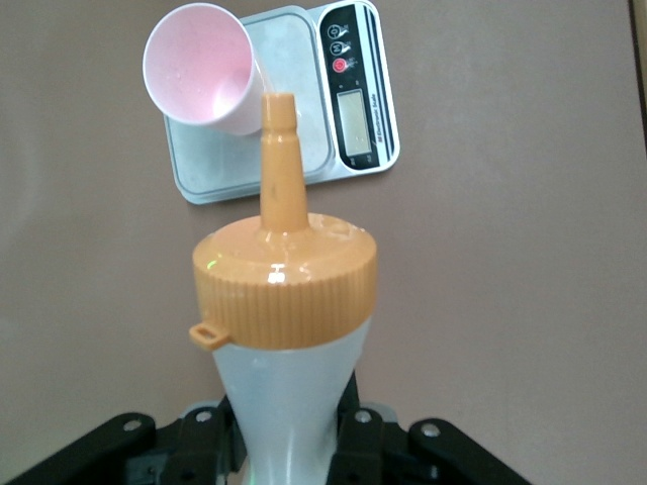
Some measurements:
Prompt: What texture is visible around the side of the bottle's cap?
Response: The side of the cap has fine vertical ridges.

Prompt: camera to the spot at (x=245, y=447) distance pls
Roughly is fine. Tell me briefly.
Response: Roughly 13 centimetres.

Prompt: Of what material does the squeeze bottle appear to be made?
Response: The squeeze bottle appears to be made of plastic.

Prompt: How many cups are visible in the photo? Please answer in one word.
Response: One

